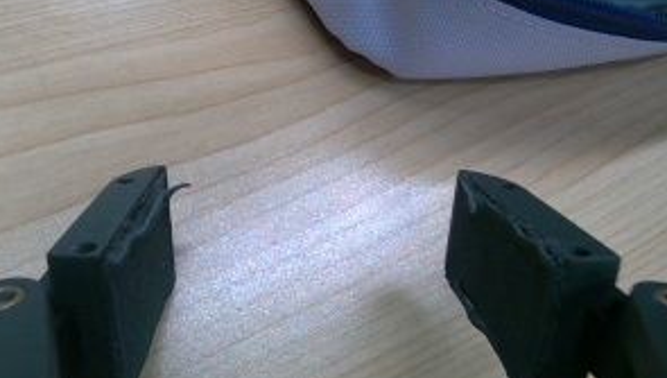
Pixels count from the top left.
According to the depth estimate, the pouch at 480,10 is 12cm from the camera.
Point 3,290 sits 6cm from the camera.
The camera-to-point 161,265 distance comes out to 8cm.
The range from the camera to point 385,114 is 14cm.
